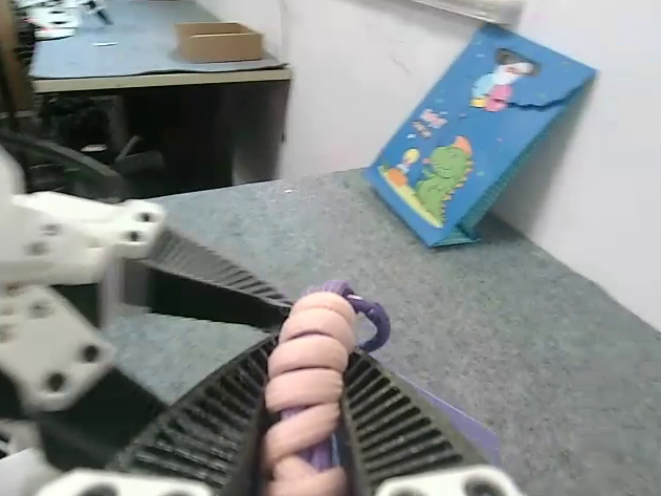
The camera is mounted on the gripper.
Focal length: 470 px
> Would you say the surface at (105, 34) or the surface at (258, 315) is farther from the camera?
The surface at (105, 34)
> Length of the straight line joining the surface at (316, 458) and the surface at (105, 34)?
Around 1.457 m
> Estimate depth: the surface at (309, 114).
Around 1.030 m
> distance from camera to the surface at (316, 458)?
Around 0.093 m
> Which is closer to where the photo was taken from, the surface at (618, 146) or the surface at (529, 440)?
The surface at (529, 440)
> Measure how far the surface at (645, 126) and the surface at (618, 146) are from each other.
Around 0.032 m
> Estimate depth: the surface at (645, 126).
Around 0.457 m
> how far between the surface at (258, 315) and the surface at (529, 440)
Around 0.307 m
